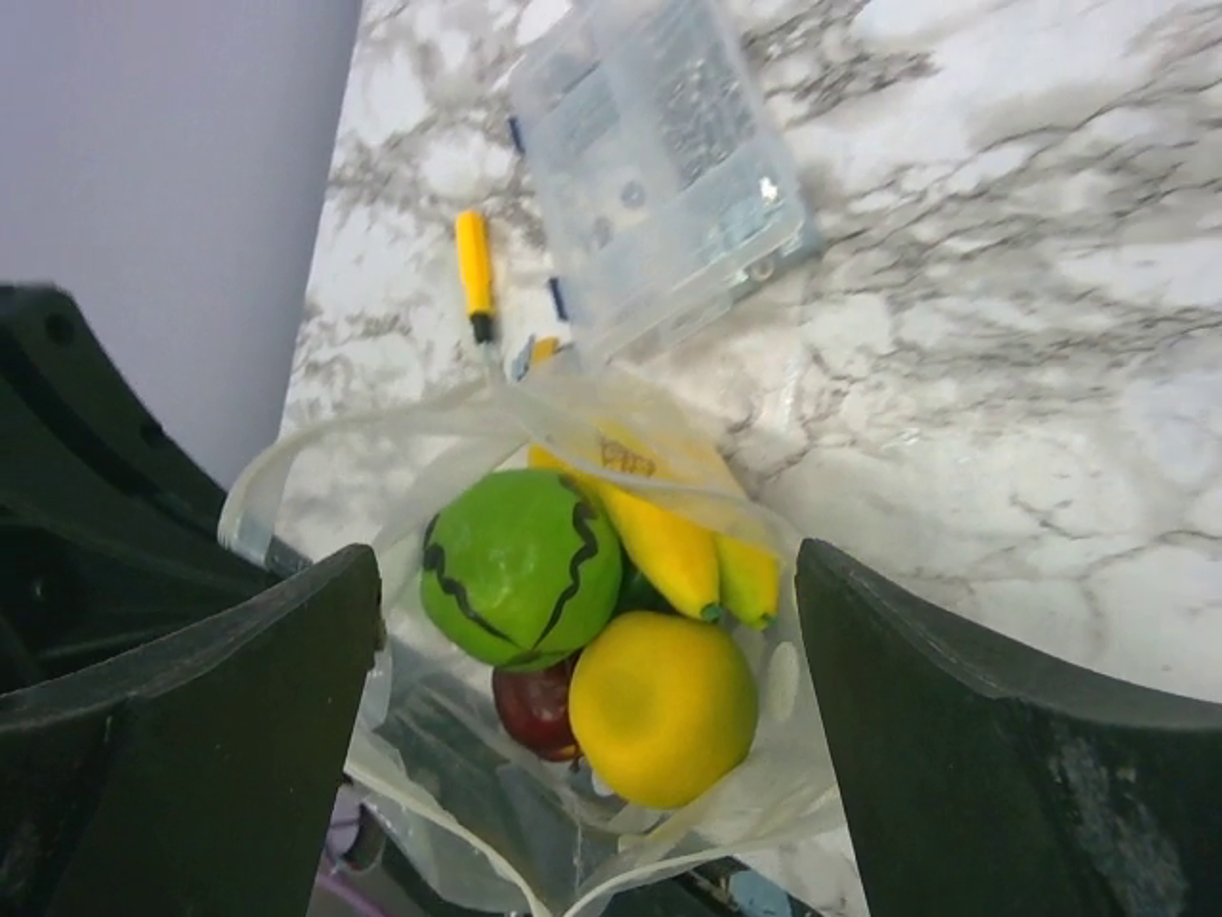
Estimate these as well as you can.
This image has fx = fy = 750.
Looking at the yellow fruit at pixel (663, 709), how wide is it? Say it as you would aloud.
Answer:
Seventy millimetres
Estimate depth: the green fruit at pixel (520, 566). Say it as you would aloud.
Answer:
Two hundred seventy-one millimetres
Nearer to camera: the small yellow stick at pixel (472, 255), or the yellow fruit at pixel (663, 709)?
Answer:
The yellow fruit
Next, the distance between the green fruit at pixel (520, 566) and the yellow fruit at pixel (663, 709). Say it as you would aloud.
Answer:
Seventy-two millimetres
